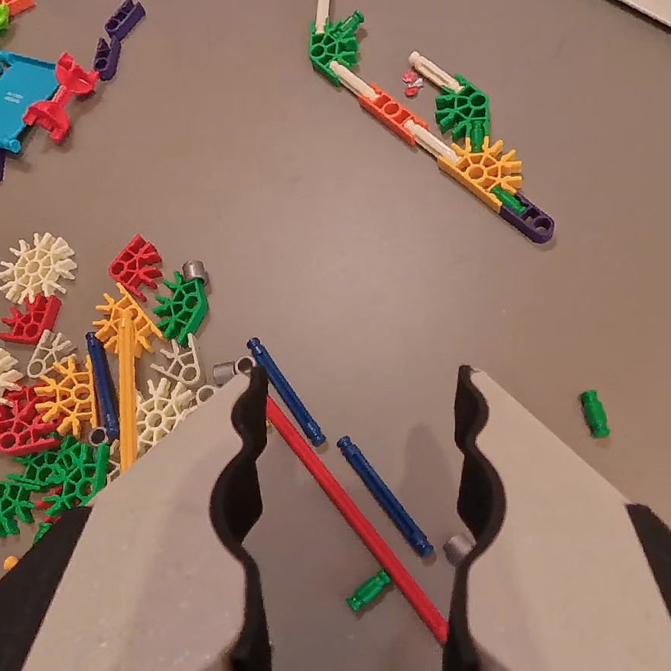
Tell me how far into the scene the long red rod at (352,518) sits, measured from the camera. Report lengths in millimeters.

222 mm, roughly.

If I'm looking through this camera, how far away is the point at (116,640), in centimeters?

It's roughly 6.7 cm from the lens.

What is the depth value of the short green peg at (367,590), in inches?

That's 8.2 in.

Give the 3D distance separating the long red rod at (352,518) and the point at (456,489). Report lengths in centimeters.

The distance is about 4.0 cm.

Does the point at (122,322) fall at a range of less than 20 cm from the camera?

no

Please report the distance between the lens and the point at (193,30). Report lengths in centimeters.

36.0 cm from the camera.

